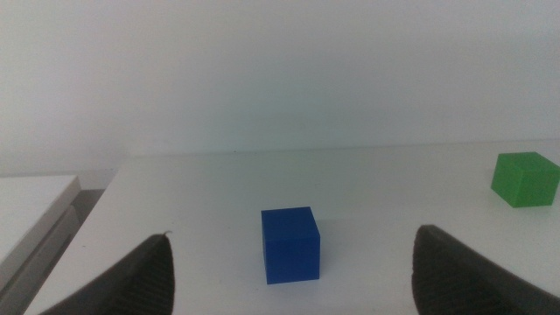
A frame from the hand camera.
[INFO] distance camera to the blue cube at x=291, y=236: 0.35 meters
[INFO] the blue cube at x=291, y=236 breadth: 0.05 meters
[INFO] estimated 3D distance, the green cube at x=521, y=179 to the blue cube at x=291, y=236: 0.29 meters
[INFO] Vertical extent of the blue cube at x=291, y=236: 0.05 meters
